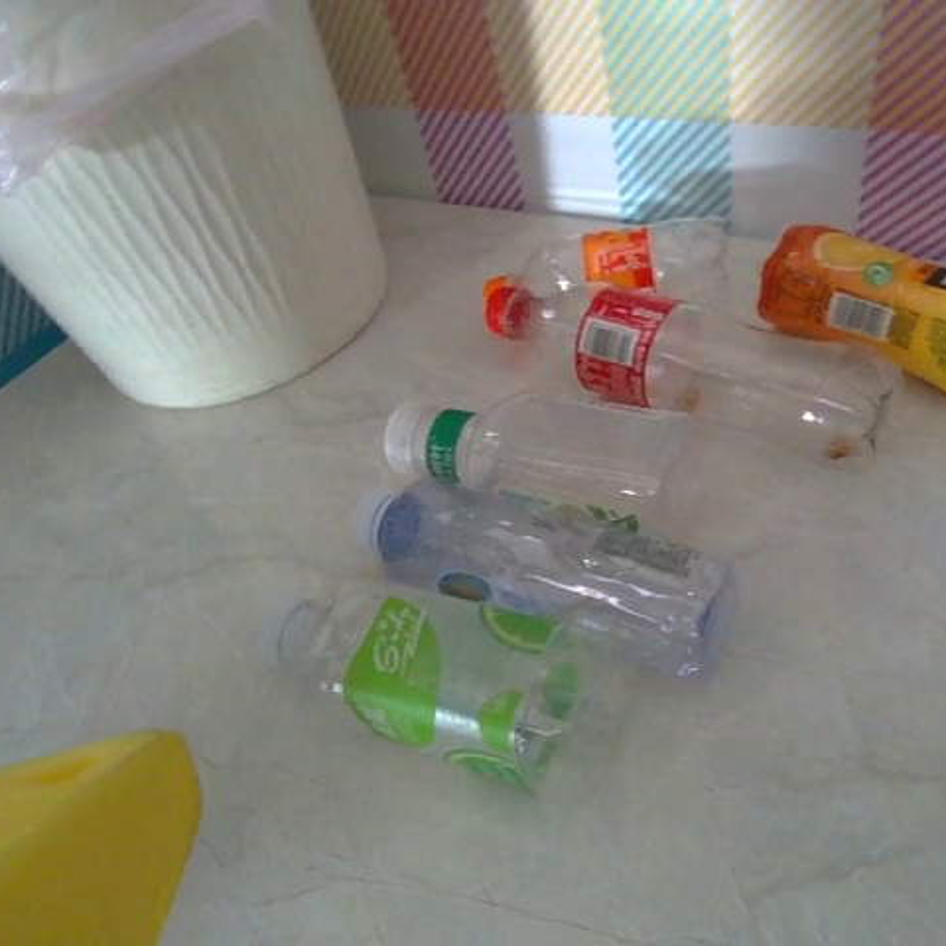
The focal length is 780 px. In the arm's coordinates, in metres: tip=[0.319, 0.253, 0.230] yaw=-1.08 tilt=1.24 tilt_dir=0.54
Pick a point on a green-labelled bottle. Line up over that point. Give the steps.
Green-labelled bottle: pixel (430, 690)
Spot straight below the gripper: below the picture
Error right in the picture ≈ -0.077 m
Error up in the picture ≈ 0.104 m
Picture right, in the arm's axes = (cos(yaw), sin(yaw)) = (cos(-1.08), sin(-1.08)) = (0.471, -0.882)
Picture up, in the arm's axes = (-sin(yaw), cos(yaw)) = (0.882, 0.471)
Move = error right · picture right + error up · picture up = -0.077 · (0.471, -0.882) + 0.104 · (0.882, 0.471) = (0.055, 0.117) m
New position = tip + move = (0.319, 0.253) + (0.055, 0.117) = (0.374, 0.370) m
Distance to move = √(0.055² + 0.117²) = 0.129 m
Already lined up (within 0.02 m)? 0.129 ≥ 0.02, so no
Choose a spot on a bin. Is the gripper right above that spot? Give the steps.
Bin: pixel (164, 217)
Spot straight below the gripper: below the picture
Error right in the picture ≈ -0.234 m
Error up in the picture ≈ 0.356 m
Picture right, in the arm's axes = (cos(yaw), sin(yaw)) = (cos(-1.08), sin(-1.08)) = (0.471, -0.882)
Picture up, in the arm's axes = (-sin(yaw), cos(yaw)) = (0.882, 0.471)
Move = error right · picture right + error up · picture up = -0.234 · (0.471, -0.882) + 0.356 · (0.882, 0.471) = (0.204, 0.374) m
New position = tip + move = (0.319, 0.253) + (0.204, 0.374) = (0.523, 0.627) m
Distance to move = √(0.204² + 0.374²) = 0.426 m
Lined up (within 0.02 m)? 0.426 ≥ 0.02, so no
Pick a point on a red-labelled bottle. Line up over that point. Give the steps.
Red-labelled bottle: pixel (706, 371)
Spot straight below the gripper: below the picture
Error right in the picture ≈ 0.046 m
Error up in the picture ≈ 0.278 m
Picture right, in the arm's axes = (cos(yaw), sin(yaw)) = (cos(-1.08), sin(-1.08)) = (0.471, -0.882)
Picture up, in the arm's axes = (-sin(yaw), cos(yaw)) = (0.882, 0.471)
Move = error right · picture right + error up · picture up = 0.046 · (0.471, -0.882) + 0.278 · (0.882, 0.471) = (0.267, 0.090) m
New position = tip + move = (0.319, 0.253) + (0.267, 0.090) = (0.586, 0.343) m
Distance to move = √(0.267² + 0.090²) = 0.282 m
Already lined up (within 0.02 m)? 0.282 ≥ 0.02, so no
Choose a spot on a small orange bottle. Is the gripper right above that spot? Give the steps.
Small orange bottle: pixel (617, 257)
Spot straight below the gripper: below the picture
Error right in the picture ≈ 0.007 m
Error up in the picture ≈ 0.384 m
Picture right, in the arm's axes = (cos(yaw), sin(yaw)) = (cos(-1.08), sin(-1.08)) = (0.471, -0.882)
Picture up, in the arm's axes = (-sin(yaw), cos(yaw)) = (0.882, 0.471)
Move = error right · picture right + error up · picture up = 0.007 · (0.471, -0.882) + 0.384 · (0.882, 0.471) = (0.342, 0.175) m
New position = tip + move = (0.319, 0.253) + (0.342, 0.175) = (0.661, 0.428) m
Distance to move = √(0.342² + 0.175²) = 0.384 m
Lined up (within 0.02 m)? 0.384 ≥ 0.02, so no
